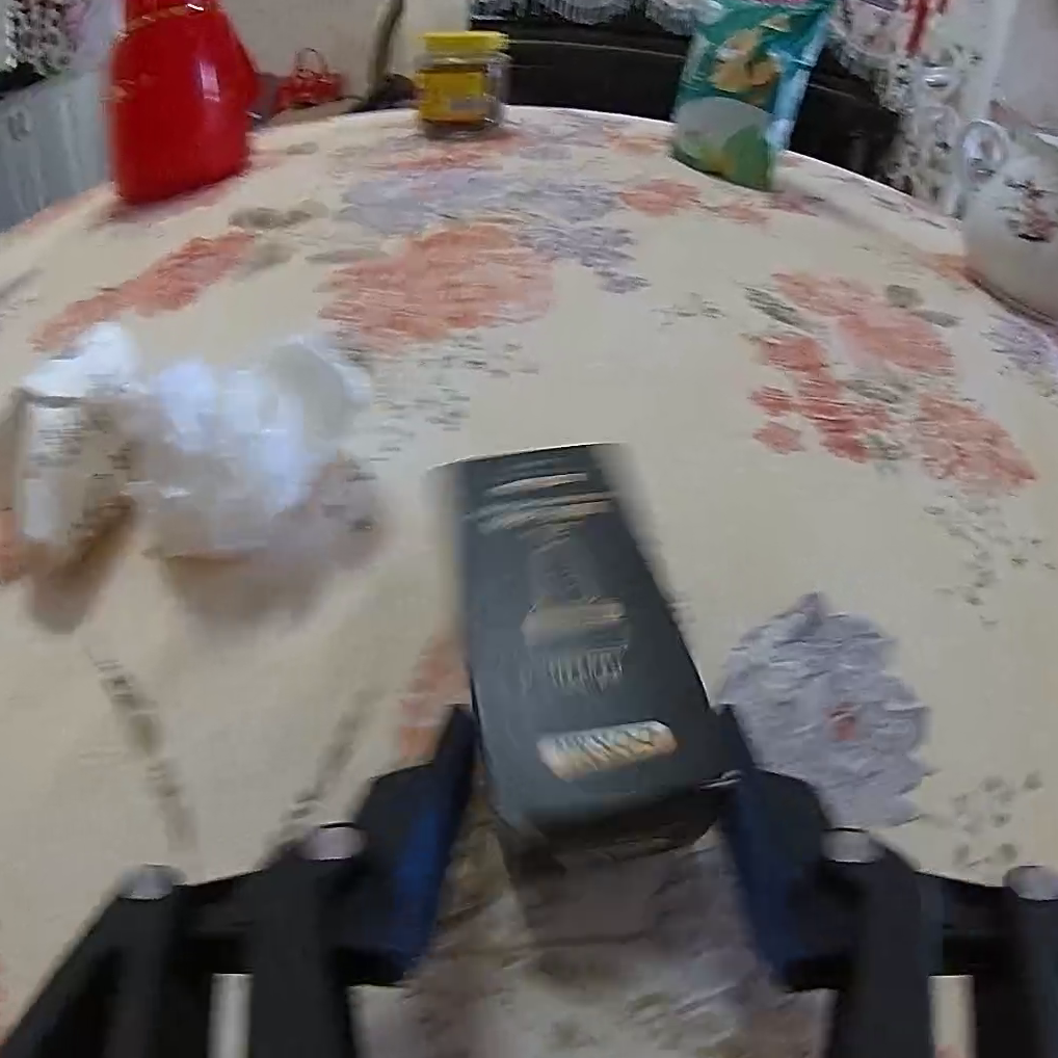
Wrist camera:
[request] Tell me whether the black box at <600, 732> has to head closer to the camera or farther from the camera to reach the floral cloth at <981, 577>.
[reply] farther
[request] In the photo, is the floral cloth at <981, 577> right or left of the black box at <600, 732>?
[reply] right
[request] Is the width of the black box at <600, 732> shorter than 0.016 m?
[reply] no
